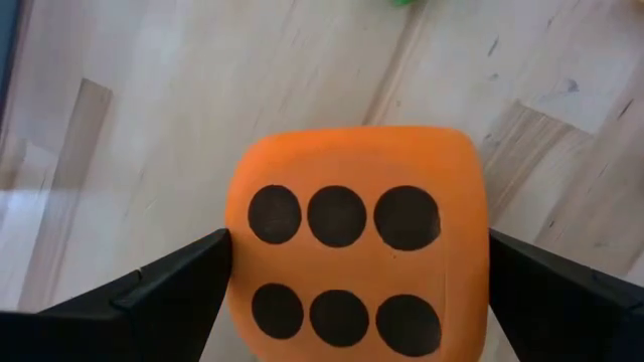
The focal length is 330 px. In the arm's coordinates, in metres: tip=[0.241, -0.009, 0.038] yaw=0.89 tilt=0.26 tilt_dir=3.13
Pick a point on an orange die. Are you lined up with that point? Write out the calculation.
Orange die: pixel (354, 240)
Going straight down, the gripper lands at: (355, 241)
Error right in the image ~ 0.001 m
Error up in the image ~ 0.006 m
Image right, in the arm's axes = (cos(yaw), sin(yaw)) = (cos(0.89), sin(0.89)) = (0.629, 0.777)
Image up, in the arm's axes = (-sin(yaw), cos(yaw)) = (-0.777, 0.629)
Move = error right * image right + error up * image up = 0.001 * (0.629, 0.777) + 0.006 * (-0.777, 0.629) = (-0.004, 0.005) m
New position = tip + move = (0.241, -0.009) + (-0.004, 0.005) = (0.237, -0.004) m
Length of the move = sqrt((-0.004)**2 + 0.005**2) = 0.006 m
Lined up (within 0.02 m)? 0.006 < 0.02, so yes
